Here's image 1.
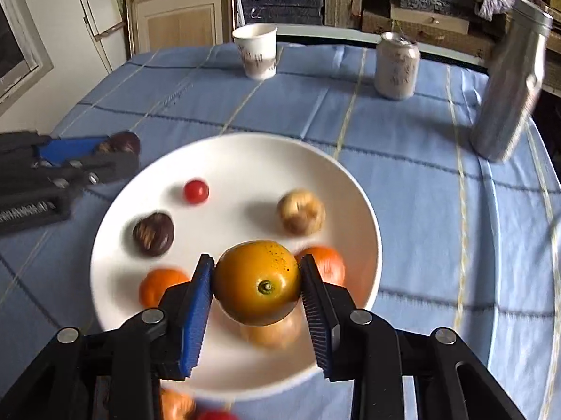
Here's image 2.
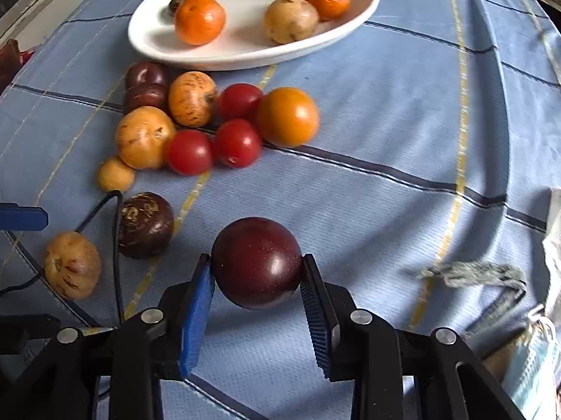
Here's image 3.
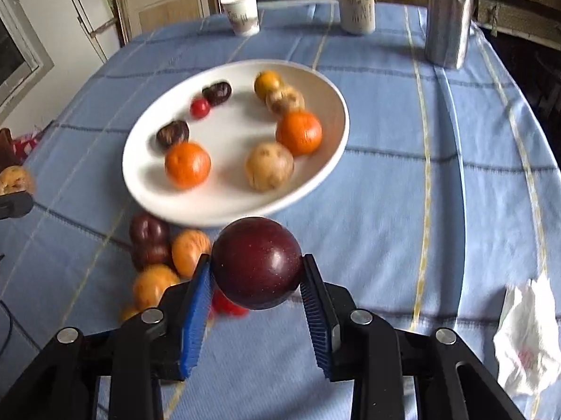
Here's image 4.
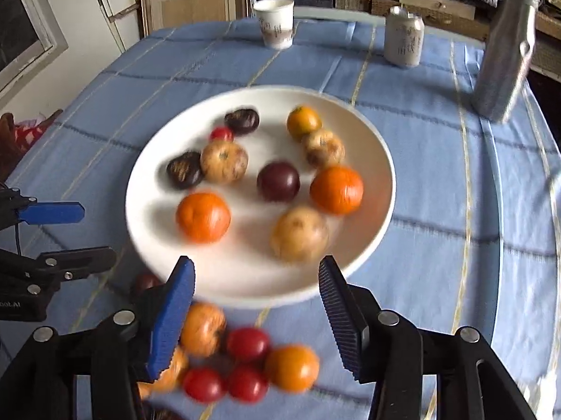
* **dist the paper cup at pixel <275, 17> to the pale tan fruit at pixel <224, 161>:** 0.32 m
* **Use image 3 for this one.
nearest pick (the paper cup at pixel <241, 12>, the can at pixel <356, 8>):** the can
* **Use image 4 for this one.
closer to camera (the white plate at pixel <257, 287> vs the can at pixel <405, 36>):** the white plate
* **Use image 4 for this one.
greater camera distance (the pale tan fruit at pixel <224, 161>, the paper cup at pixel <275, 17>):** the paper cup
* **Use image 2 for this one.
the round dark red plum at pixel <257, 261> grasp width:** 0.04 m
